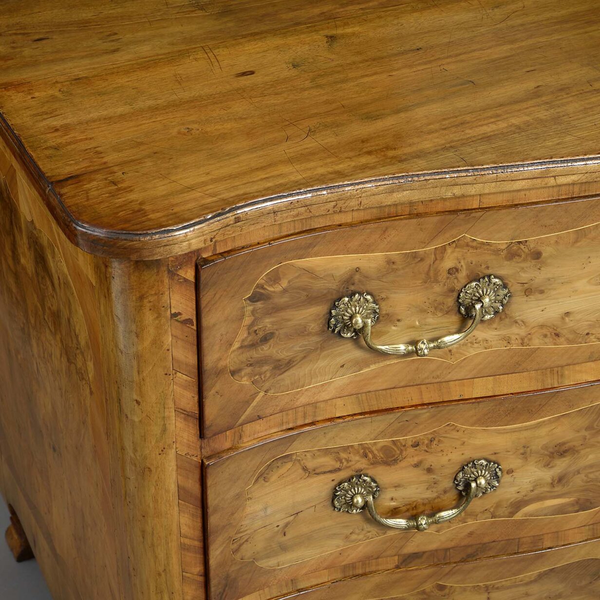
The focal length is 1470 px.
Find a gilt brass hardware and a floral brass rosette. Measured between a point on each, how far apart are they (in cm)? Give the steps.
Gilt brass hardware: at (469, 307), depth ≈ 131.1 cm
Floral brass rosette: at (483, 295), depth ≈ 130.8 cm
Gap across the image ≈ 1.6 cm
Depth gap = 131.1 - 130.8 = 0.3 cm
Total distance = √(gap across the image² + depth gap²) = √(1.6² + 0.3²) = 1.6 cm
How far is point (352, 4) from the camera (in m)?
1.525
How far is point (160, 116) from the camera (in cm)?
129.3
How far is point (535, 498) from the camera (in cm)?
147.0
